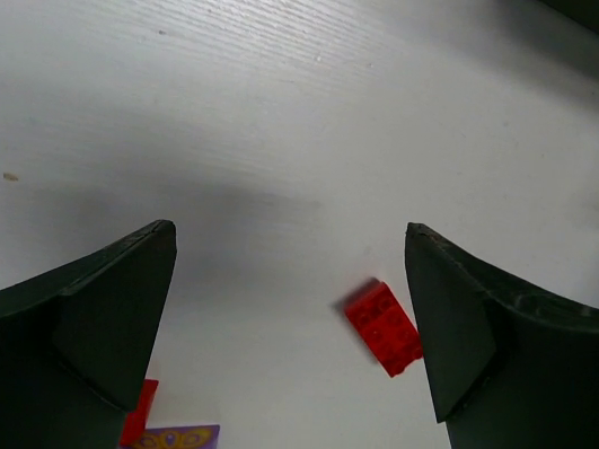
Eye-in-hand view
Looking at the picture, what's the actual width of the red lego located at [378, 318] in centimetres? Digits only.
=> 3.1
